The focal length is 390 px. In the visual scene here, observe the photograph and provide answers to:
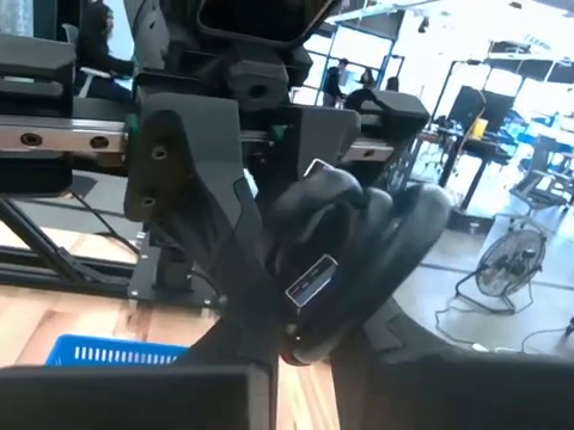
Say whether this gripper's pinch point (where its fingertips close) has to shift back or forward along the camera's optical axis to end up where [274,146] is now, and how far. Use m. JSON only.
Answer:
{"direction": "forward", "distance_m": 0.049}

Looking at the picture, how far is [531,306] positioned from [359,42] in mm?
3650

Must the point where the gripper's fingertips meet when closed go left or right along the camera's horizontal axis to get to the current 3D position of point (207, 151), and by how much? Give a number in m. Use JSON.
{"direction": "left", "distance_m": 0.028}

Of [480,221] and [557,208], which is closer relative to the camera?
[480,221]

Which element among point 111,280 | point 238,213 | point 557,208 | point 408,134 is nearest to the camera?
point 238,213

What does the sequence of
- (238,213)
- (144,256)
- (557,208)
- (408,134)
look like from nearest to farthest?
1. (238,213)
2. (408,134)
3. (144,256)
4. (557,208)

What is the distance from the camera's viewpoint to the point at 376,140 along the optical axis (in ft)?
0.599

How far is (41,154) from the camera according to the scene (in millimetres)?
130

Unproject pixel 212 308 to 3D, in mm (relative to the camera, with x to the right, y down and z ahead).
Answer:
(-117, 147, 599)

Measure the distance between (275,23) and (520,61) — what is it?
222.41 inches

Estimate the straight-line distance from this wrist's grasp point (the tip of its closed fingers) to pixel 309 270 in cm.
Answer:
2.8

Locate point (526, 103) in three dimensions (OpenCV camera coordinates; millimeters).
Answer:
(2873, -1344, 4832)

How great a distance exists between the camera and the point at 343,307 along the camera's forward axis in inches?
3.01

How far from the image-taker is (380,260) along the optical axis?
0.237 ft

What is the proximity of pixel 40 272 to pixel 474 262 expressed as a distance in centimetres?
379.3

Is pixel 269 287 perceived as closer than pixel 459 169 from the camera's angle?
Yes

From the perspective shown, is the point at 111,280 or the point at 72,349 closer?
the point at 72,349

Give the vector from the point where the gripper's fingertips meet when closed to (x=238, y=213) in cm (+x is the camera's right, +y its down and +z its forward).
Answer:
(-1.8, -2.0, 0.7)

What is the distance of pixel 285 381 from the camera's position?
0.508 meters

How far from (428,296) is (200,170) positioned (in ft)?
9.711

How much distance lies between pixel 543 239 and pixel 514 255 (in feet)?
1.109

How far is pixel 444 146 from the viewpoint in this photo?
4.963 metres

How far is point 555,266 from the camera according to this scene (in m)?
3.943

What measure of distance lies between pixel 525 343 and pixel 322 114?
9.800 ft

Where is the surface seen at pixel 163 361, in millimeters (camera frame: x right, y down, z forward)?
(-140, 166, 428)

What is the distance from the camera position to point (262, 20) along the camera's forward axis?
0.483 ft

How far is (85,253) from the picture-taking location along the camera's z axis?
638 mm
